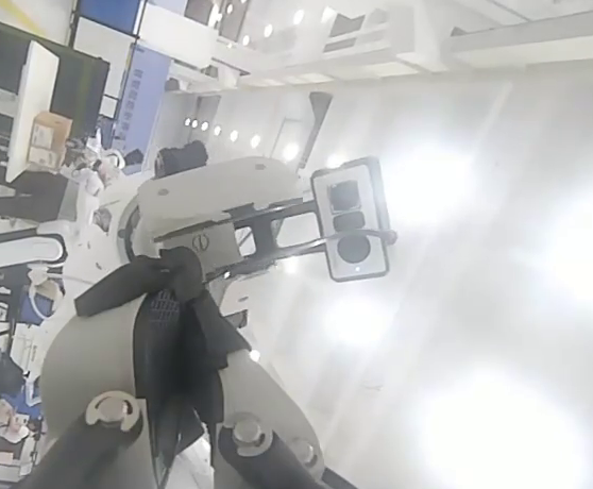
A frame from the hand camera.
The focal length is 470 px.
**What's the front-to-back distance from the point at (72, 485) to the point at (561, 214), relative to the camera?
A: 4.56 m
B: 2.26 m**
A

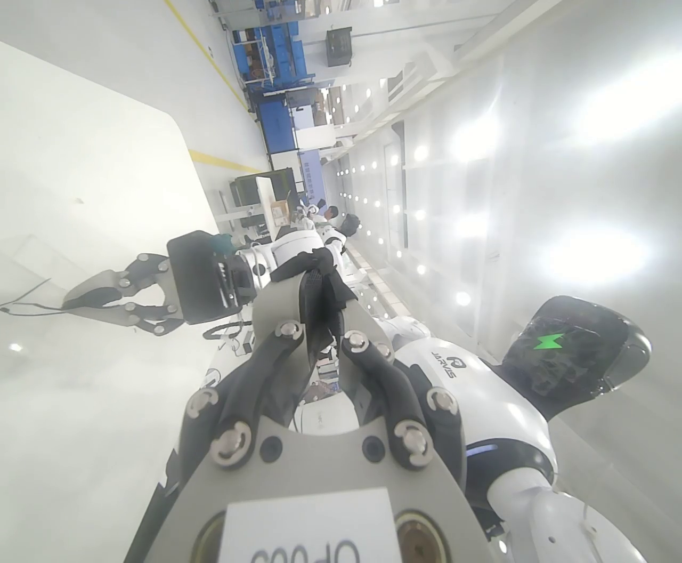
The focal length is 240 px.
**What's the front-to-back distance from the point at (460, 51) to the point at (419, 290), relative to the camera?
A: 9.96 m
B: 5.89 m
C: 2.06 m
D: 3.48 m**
C

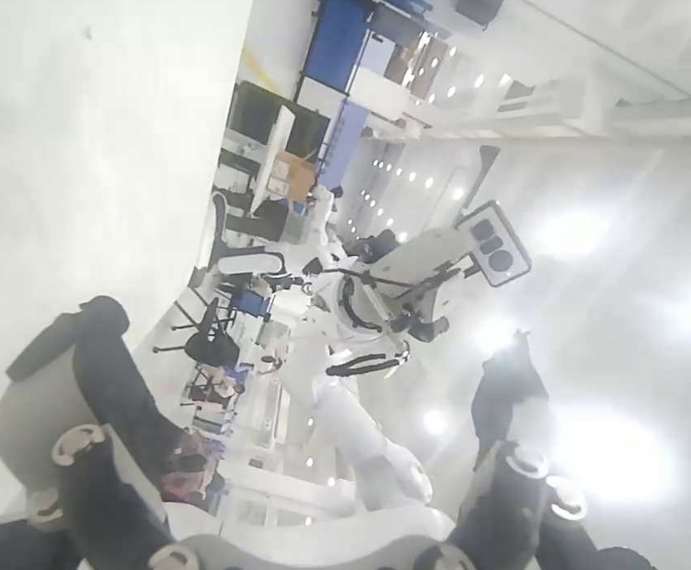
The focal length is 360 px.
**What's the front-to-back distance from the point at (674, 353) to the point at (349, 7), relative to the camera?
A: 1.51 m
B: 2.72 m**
A

